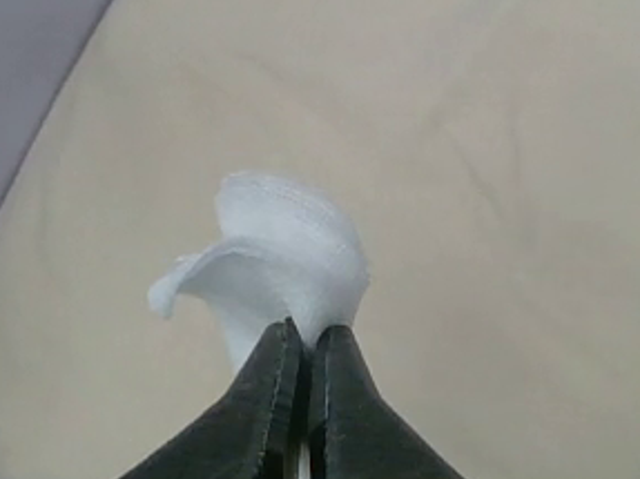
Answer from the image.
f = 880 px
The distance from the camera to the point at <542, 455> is 32.3 cm.
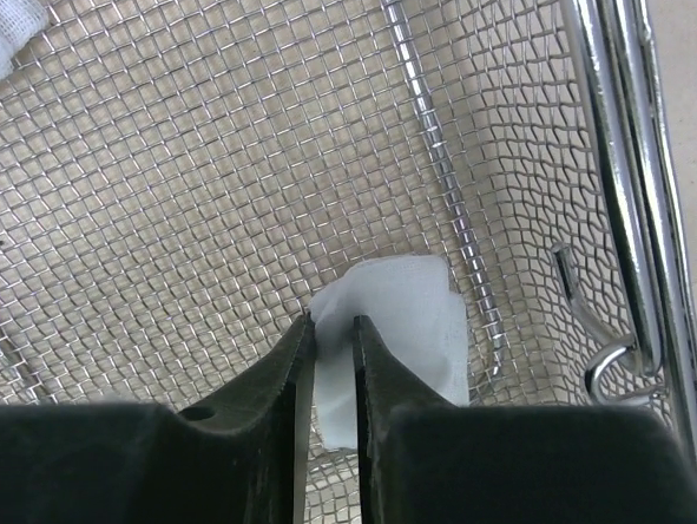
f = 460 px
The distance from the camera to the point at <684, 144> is 14.4 cm.
